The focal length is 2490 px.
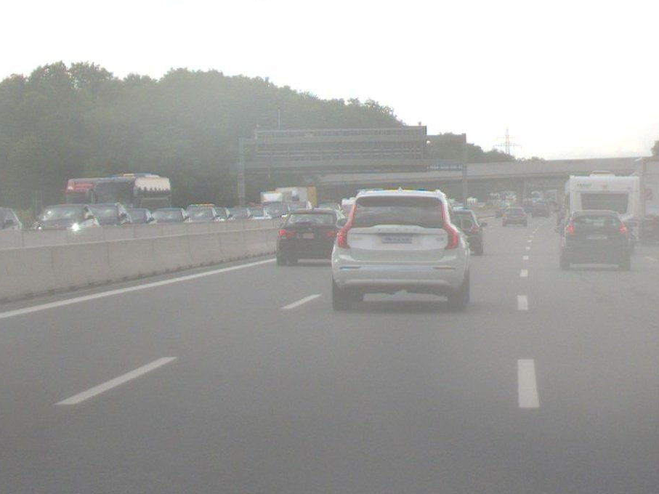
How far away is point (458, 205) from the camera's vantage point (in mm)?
33904

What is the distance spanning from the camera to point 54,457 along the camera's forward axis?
1522cm

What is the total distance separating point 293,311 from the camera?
112 ft

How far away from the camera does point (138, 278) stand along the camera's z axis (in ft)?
165

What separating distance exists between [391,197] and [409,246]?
0.81m

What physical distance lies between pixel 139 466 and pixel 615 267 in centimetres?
4396

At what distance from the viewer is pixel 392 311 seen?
111ft

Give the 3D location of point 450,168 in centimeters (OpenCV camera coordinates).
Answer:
(164, -107, 3382)

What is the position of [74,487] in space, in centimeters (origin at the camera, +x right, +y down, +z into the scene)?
(-139, 130, 1370)

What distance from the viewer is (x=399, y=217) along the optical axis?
1335 inches

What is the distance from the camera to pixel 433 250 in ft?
111

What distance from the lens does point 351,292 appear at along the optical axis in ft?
112

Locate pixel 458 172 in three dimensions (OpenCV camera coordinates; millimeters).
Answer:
(1762, -1005, 33896)

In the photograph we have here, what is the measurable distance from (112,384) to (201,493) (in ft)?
27.5

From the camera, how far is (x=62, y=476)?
14.5 meters
